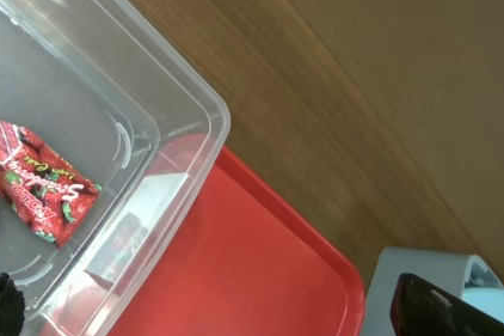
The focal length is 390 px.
Straight-line range from the fingertips to the red wrapper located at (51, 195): 8.3 inches.
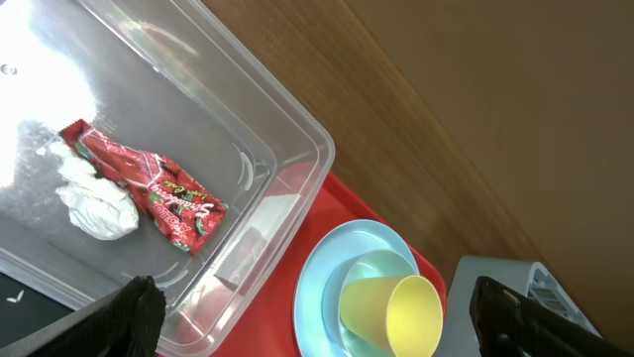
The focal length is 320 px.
Straight-line range from the fingertips to the white tissue: 7.8 inches.
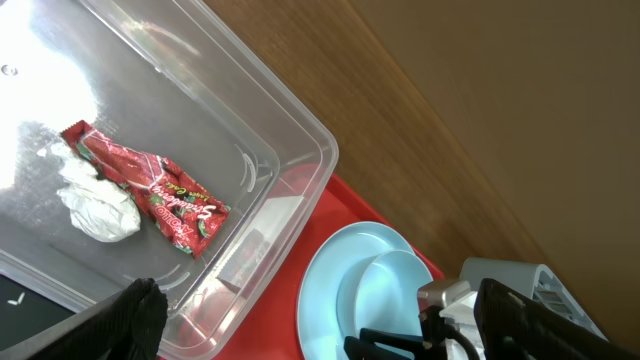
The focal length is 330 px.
Straight-line range from the fingertips to the plate located at (363, 239): 11.6 inches.
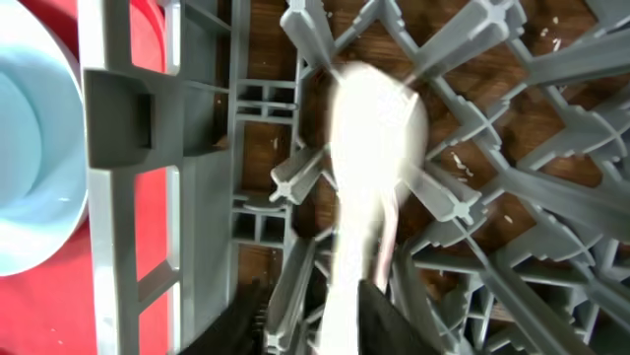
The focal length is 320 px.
Straight-line range from the fingertips to the small pale blue bowl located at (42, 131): 8.7 inches.
